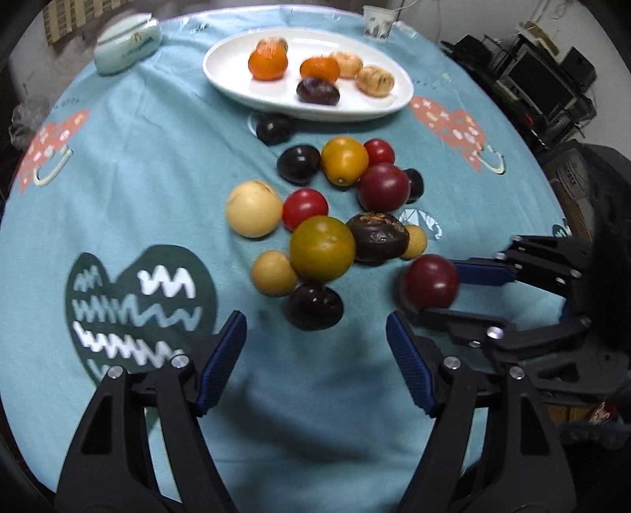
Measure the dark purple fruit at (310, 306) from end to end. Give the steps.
Actual span ~ 3.3 cm
Edges: (285, 306), (343, 306)
Span in the image = 343 - 285 = 58 px
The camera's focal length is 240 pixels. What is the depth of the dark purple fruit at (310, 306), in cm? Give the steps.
Depth = focal length * actual span / span in the image = 240 * 3.3 / 58 = 13.7 cm
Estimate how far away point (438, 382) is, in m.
0.07
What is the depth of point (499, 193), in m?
0.24
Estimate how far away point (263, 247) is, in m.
0.16
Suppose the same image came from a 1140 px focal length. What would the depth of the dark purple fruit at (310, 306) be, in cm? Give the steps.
Depth = focal length * actual span / span in the image = 1140 * 3.3 / 58 = 64.9 cm
